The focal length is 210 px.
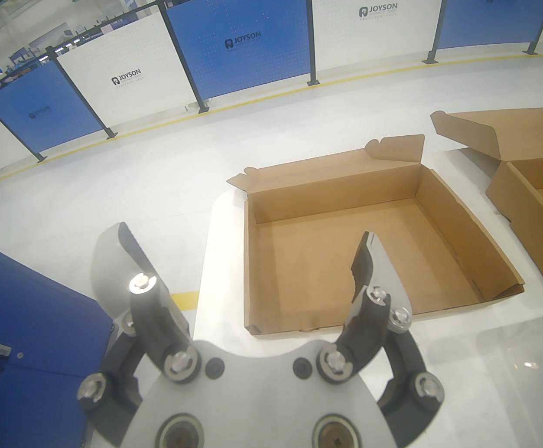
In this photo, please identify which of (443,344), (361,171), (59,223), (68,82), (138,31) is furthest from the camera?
(68,82)

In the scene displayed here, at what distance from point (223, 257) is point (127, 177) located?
2.30 metres

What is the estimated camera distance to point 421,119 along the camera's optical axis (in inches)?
70.47

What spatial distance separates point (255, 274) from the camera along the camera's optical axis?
322 mm

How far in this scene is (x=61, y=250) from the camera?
1.57 metres

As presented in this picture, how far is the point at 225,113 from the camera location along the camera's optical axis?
2.64m

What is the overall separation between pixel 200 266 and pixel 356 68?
3057 mm

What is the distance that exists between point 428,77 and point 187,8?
2759 mm

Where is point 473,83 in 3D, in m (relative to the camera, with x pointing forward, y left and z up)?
(2.047, -2.133, 1.481)

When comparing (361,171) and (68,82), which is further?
(68,82)

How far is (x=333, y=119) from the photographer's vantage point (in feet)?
6.71

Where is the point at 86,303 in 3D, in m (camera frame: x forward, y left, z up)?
(0.913, 0.883, -0.382)

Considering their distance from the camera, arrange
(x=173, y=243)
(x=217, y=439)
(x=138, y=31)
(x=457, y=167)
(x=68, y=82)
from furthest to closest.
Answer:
1. (x=68, y=82)
2. (x=138, y=31)
3. (x=173, y=243)
4. (x=457, y=167)
5. (x=217, y=439)

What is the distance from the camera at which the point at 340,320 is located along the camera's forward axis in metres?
0.28

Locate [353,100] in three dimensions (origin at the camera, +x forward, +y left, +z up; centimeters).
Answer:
(222.7, -88.5, 133.3)

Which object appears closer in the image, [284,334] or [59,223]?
[284,334]

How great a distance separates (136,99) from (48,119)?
1.46 meters

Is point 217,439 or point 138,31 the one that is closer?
point 217,439

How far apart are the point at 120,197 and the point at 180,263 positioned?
1.16 meters

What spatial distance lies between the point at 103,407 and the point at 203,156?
223.6cm

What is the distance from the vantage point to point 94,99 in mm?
2597

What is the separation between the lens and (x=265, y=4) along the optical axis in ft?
6.69

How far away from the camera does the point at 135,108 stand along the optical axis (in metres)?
2.77
